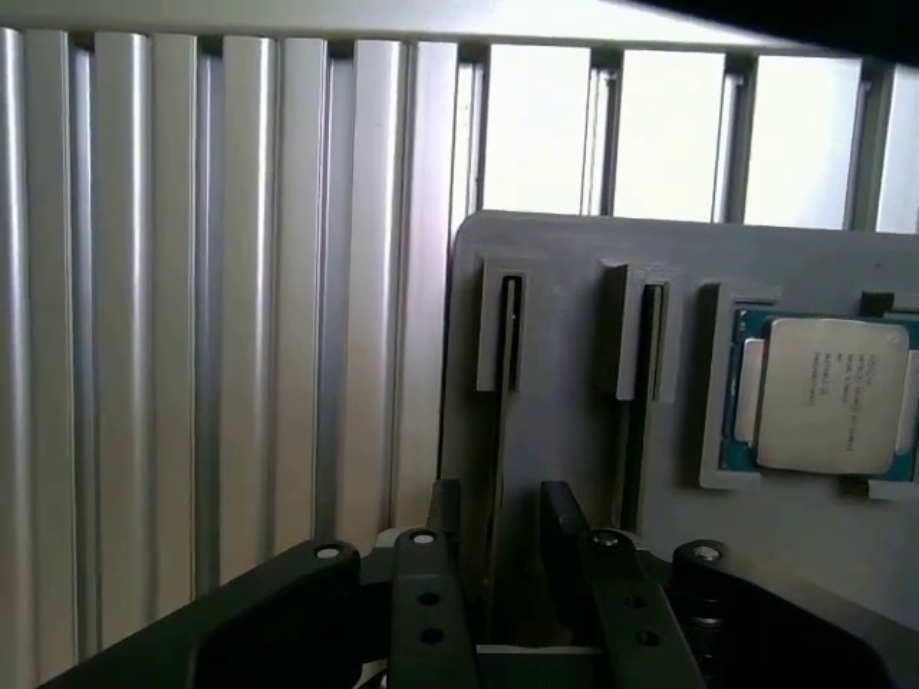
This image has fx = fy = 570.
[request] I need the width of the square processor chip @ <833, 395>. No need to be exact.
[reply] 4 cm.
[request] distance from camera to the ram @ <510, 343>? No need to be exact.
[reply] 15 cm.
